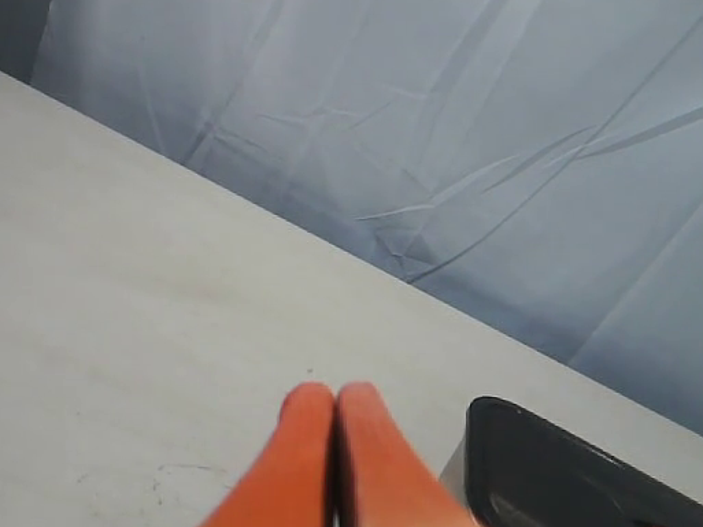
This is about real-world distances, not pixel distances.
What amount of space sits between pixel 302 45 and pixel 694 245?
0.468 metres

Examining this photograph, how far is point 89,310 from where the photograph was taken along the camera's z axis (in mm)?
421

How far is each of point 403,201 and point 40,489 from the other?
50.8cm

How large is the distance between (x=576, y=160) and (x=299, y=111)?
29.2 centimetres

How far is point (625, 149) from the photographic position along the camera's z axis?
706mm

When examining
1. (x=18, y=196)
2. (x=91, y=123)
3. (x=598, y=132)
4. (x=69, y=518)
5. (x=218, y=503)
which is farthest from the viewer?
(x=598, y=132)

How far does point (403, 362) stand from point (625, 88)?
35.7 centimetres

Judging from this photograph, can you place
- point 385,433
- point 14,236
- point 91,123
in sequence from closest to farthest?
point 385,433 < point 14,236 < point 91,123

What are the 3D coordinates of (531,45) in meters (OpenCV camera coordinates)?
(0.174, -0.212, 0.666)

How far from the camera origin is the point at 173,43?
67.7cm

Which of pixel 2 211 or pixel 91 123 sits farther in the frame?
pixel 91 123

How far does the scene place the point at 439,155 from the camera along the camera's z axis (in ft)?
2.350

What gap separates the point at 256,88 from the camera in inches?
27.28

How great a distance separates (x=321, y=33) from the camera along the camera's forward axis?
0.668 m

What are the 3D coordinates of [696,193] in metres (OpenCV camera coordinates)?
(0.359, -0.073, 0.722)

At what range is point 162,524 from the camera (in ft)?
1.061

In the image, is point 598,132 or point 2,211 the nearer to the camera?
point 2,211

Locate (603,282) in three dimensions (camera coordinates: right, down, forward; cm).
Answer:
(28.2, 2.1, 77.1)

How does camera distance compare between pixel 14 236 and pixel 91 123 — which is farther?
pixel 91 123

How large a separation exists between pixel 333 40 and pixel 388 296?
26.0 cm

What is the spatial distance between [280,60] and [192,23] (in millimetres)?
93

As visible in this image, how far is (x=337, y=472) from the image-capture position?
10.0cm

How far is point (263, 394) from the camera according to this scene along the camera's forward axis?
0.442 meters
